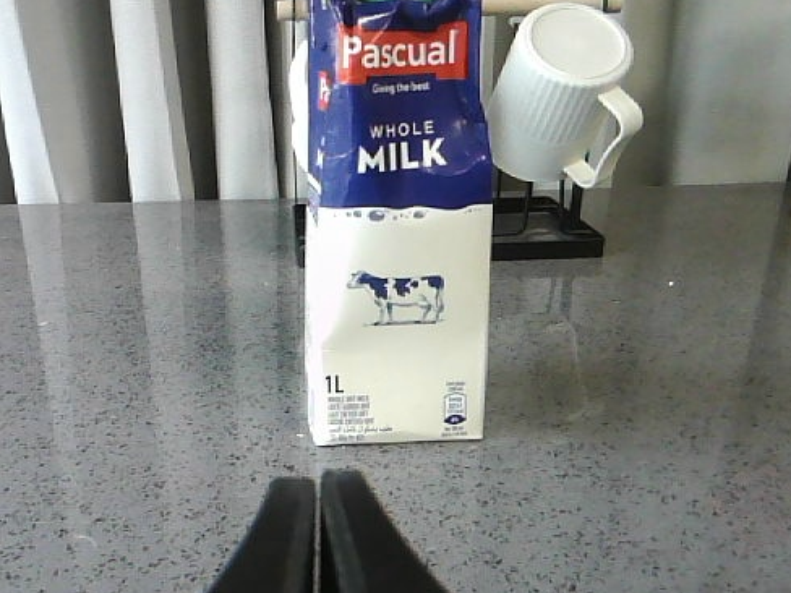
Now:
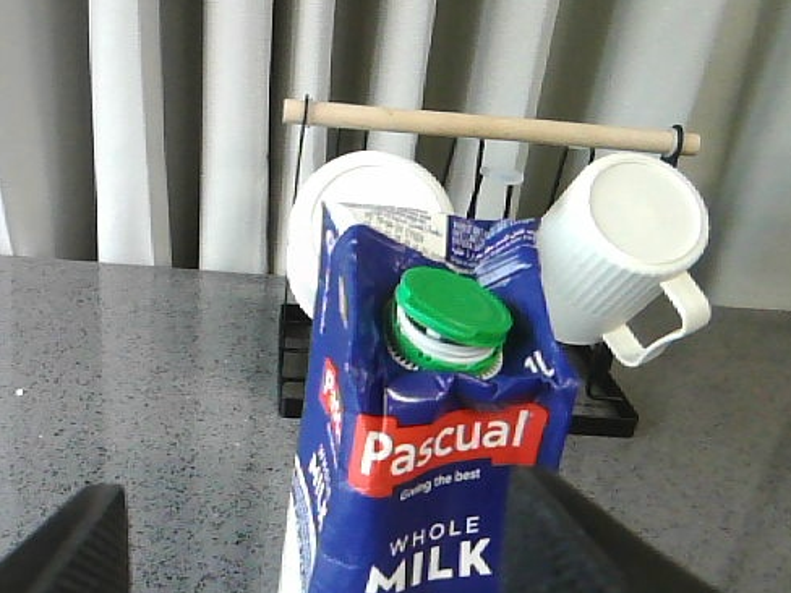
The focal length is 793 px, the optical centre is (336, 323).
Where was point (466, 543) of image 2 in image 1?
[426, 141]
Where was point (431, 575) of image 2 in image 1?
[404, 165]
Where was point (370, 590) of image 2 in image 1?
[361, 169]
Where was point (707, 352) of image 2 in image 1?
[670, 211]
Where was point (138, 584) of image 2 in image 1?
[198, 350]
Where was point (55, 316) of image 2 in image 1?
[102, 231]
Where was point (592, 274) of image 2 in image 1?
[542, 98]
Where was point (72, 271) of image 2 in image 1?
[111, 206]
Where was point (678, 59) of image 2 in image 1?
out of view
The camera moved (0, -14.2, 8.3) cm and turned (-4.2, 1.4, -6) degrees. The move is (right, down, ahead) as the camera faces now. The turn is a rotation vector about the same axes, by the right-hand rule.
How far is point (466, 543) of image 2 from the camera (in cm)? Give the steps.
In image 1: (426, 141)
Lens distortion: small
Corrected for the turn = (426, 141) rotated by (4.2, -1.4, 6) degrees = (430, 89)
Disparity in y = 89 - 543 = -454 px
Pixels from centre = 89 - 323 = -234 px
Depth = (focal length * move down - pixels from centre * move ahead) / disparity = (793 * (-14.2) - (-234) * 8.3) / (-454) = (-11260.6 - (-1942.2)) / (-454) = -9318.4 / (-454) = 20.5 cm
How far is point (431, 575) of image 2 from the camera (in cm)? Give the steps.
In image 1: (404, 165)
Lens distortion: small
Corrected for the turn = (404, 165) rotated by (4.2, -1.4, 6) degrees = (405, 111)
Disparity in y = 111 - 575 = -464 px
Pixels from centre = 111 - 323 = -212 px
Depth = (focal length * move down - pixels from centre * move ahead) / disparity = (793 * (-14.2) - (-212) * 8.3) / (-464) = (-11260.6 - (-1759.6)) / (-464) = -9501 / (-464) = 20.5 cm
